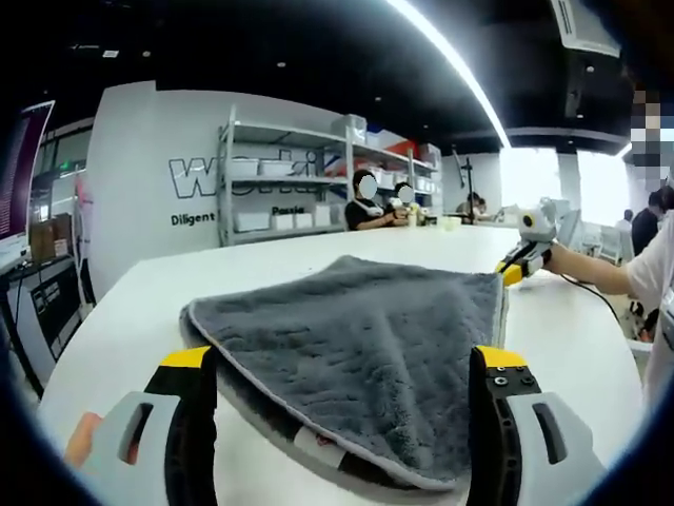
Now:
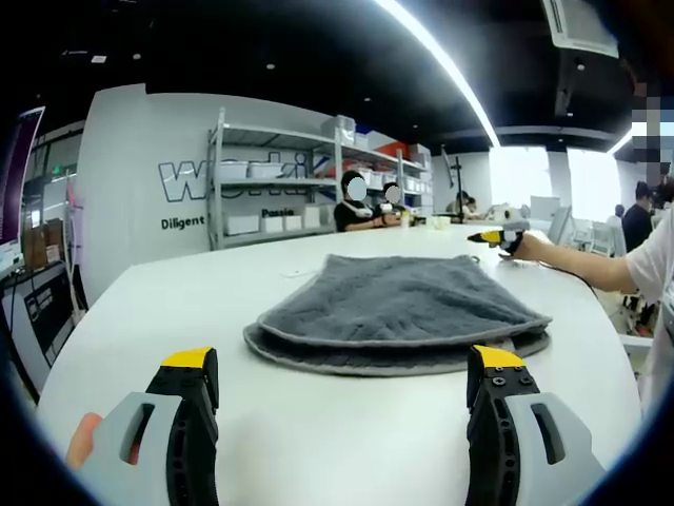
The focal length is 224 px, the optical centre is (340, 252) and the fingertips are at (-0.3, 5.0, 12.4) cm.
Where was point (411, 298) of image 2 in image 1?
[417, 300]
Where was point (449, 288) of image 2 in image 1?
[456, 291]
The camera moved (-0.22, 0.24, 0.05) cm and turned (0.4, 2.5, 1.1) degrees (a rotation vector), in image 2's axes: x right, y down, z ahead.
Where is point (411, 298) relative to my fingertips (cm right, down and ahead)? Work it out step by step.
In image 1: (417, 300)
Lens distortion: small
With the camera's turn undone = (417, 300) rotated by (-0.4, -2.5, -1.1) degrees = (407, 300)
Parallax in x = 407 - 411 = -4 px, too small to triangulate
Depth by eye ~ 25.5 cm
Right of the camera ~ 8.5 cm
Down from the camera ~ 5.6 cm
From the fingertips = (right, down, depth) - fingertips = (8.5, 5.6, 25.5) - (-0.3, 5.0, 12.4) = (8.8, 0.6, 13.1) cm
Is that point where the fingertips would close? no
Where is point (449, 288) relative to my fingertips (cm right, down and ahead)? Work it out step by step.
In image 1: (456, 291)
Lens distortion: too large to triangulate
Depth by eye ~ 26.8 cm
Right of the camera ~ 14.3 cm
Down from the camera ~ 4.7 cm
From the fingertips = (right, down, depth) - fingertips = (14.3, 4.7, 26.8) - (-0.3, 5.0, 12.4) = (14.6, -0.3, 14.4) cm
Is that point where the fingertips would close? no
